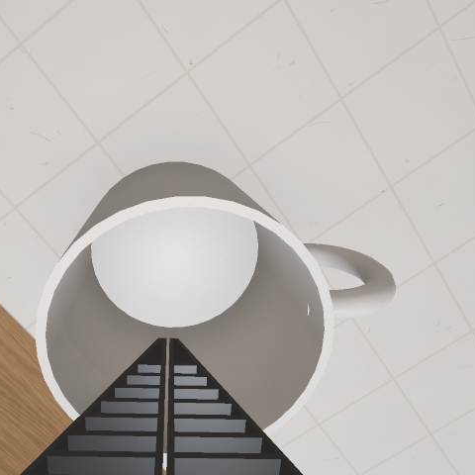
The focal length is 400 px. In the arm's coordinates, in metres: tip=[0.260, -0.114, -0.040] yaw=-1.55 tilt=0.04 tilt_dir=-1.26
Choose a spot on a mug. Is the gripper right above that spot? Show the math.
Mug: pixel (197, 294)
Spot straight below the gripper: (165, 293)
Gap right in the picture ~ 0.017 m
Gap up in the picture ~ 0.000 m
Picture right, in the arm's axes = (cos(yaw), sin(yaw)) = (cos(-1.55), sin(-1.55)) = (0.021, -1.000)
Picture up, in the arm's axes = (-sin(yaw), cos(yaw)) = (1.000, 0.021)
Move = gap right * picture right + gap up * picture up = 0.017 * (0.021, -1.000) + 0.000 * (1.000, 0.021) = (0.000, -0.017) m
New position = tip + move = (0.260, -0.114) + (0.000, -0.017) = (0.260, -0.131) m
Distance to move = sqrt(0.000**2 + (-0.017)**2) = 0.017 m
Lined up (within 0.02 m)? 0.017 < 0.02, so yes
